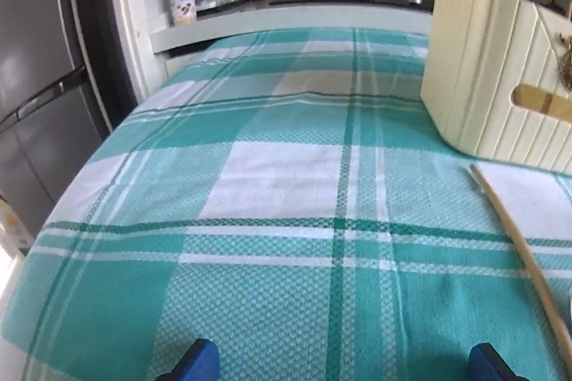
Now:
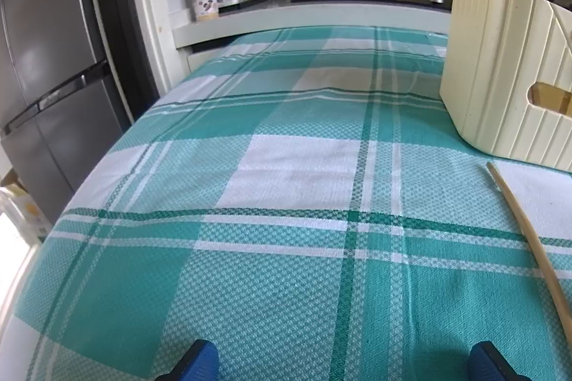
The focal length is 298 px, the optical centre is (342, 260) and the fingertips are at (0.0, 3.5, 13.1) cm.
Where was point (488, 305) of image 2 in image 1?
[477, 308]
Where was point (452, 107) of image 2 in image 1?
[433, 110]
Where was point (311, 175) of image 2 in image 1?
[294, 182]
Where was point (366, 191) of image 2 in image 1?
[351, 198]
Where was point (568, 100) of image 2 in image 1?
[550, 100]
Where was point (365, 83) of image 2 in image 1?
[346, 86]
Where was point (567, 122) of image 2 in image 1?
[550, 122]
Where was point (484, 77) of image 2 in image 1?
[467, 80]
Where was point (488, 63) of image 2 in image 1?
[471, 65]
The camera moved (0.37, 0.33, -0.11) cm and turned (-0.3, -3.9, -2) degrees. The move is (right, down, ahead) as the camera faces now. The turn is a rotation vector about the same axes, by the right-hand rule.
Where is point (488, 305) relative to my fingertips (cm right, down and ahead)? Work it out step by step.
Match in image 1: (477, 308)
Lens distortion: too large to triangulate
Depth ~ 12.2 cm
Right of the camera ~ 6.5 cm
Down from the camera ~ 2.1 cm
From the fingertips = (right, down, depth) - fingertips = (6.5, 2.1, 12.2) - (0.0, 3.5, 13.1) = (6.5, -1.4, -0.9) cm
If I closed now, would that point be between the fingertips? no
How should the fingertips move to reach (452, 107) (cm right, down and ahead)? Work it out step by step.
Match in image 1: (433, 110)
Lens distortion: too large to triangulate
Depth ~ 21.4 cm
Right of the camera ~ 9.2 cm
Down from the camera ~ -12.8 cm
From the fingertips = (right, down, depth) - fingertips = (9.2, -12.8, 21.4) - (0.0, 3.5, 13.1) = (9.2, -16.3, 8.3) cm
If I closed now, would that point be between the fingertips? no
